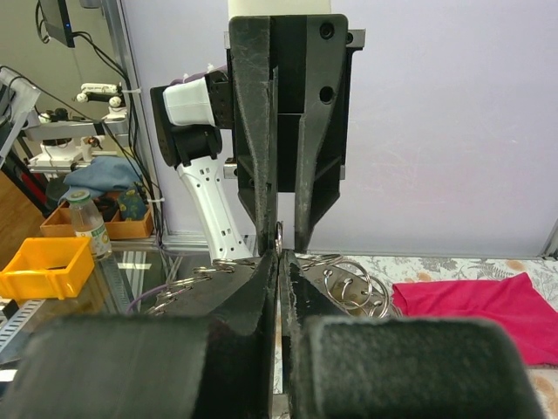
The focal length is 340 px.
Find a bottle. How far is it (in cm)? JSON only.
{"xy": [88, 223], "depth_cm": 76.1}
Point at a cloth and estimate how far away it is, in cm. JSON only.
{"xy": [109, 174], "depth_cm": 100.0}
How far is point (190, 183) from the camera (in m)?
0.544
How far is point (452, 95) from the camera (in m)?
0.703
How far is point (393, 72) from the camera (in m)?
0.688
